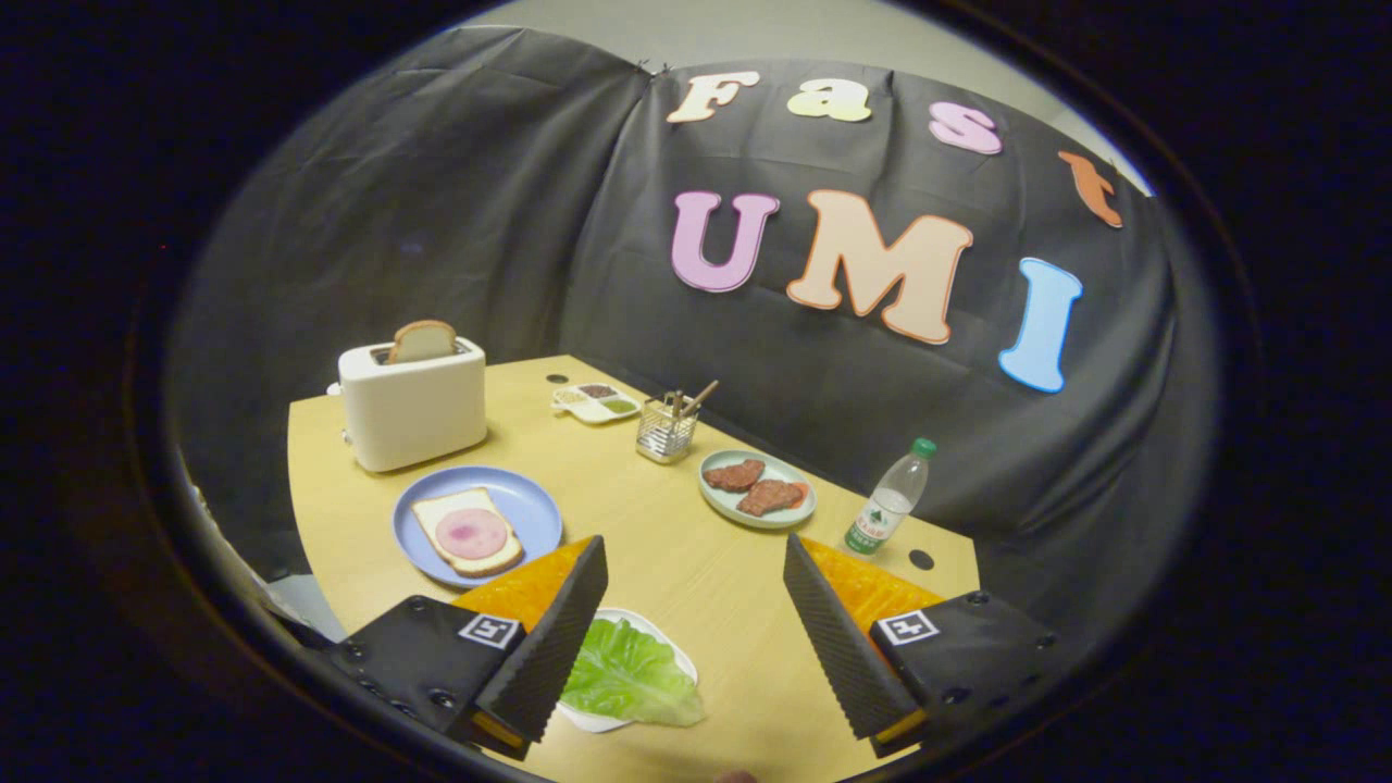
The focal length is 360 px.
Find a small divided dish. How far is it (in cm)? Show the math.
Pixel: (594, 402)
Opposite edges: (551, 404), (639, 404)
Size in pixels = 639 - 551 = 88 px
Physical size ≈ 19.2 cm
Depth = focal length × physical size / size in pixels = 360 × 19.2 / 88 = 78.5 cm
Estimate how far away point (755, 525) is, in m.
0.49
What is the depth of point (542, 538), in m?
0.36
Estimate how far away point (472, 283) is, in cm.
75.4
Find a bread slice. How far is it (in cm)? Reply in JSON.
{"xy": [424, 339], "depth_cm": 35.0}
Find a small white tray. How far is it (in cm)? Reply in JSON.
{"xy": [659, 634], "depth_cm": 28.6}
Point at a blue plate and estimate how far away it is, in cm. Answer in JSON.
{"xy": [534, 506], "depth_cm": 40.1}
